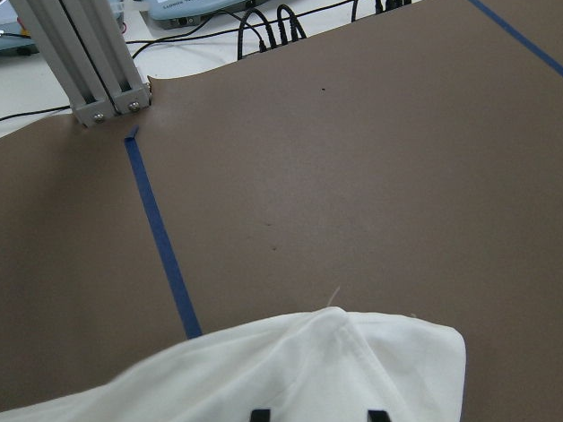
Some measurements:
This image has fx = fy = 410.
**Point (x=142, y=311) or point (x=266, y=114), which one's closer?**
Between point (x=266, y=114) and point (x=142, y=311), the one more in the foreground is point (x=142, y=311).

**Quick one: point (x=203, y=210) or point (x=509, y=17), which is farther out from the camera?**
When point (x=509, y=17) and point (x=203, y=210) are compared by camera distance, the farther is point (x=509, y=17).

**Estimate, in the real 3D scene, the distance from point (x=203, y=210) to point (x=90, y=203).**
The actual distance between point (x=203, y=210) and point (x=90, y=203) is close to 95 mm.

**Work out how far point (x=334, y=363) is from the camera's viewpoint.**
Measured from the camera, point (x=334, y=363) is 249 mm away.

